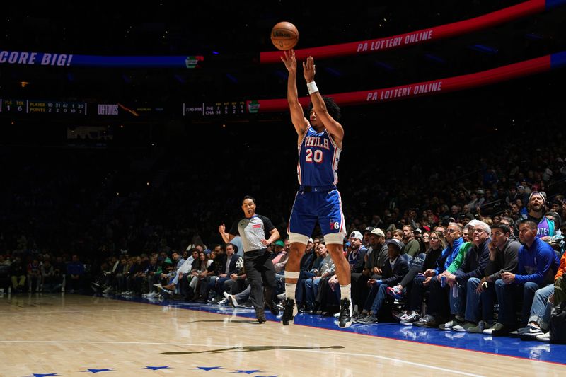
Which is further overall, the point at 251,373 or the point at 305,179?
the point at 305,179

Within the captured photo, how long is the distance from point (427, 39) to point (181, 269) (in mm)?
12991

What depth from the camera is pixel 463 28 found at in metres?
22.1

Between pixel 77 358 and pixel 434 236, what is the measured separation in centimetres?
538

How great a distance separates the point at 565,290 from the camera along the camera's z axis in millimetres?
6574

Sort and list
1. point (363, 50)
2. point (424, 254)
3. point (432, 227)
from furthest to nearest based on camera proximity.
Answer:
point (363, 50) > point (432, 227) > point (424, 254)

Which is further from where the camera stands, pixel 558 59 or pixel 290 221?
pixel 558 59

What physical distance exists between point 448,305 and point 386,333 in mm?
1170

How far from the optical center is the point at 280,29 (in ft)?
20.5

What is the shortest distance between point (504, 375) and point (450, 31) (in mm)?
19259

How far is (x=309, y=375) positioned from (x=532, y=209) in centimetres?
537

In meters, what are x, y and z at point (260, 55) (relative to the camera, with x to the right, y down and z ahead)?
(-0.96, -5.71, 27.47)

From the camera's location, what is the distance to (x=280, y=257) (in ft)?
40.9

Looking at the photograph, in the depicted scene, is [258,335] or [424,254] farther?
[424,254]

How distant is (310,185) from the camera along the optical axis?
6.33m

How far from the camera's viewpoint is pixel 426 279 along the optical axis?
8.84 m

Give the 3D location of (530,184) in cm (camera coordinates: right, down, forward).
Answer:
(578, -8, 1491)

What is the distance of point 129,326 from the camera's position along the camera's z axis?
28.7 ft

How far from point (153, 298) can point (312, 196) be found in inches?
421

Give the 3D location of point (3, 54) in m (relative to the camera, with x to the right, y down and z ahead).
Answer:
(-11.71, -5.63, 26.78)

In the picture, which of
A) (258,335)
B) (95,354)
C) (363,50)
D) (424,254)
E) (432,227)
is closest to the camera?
(95,354)

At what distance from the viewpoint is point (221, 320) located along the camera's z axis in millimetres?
9930

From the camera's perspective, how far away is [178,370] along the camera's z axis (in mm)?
4922
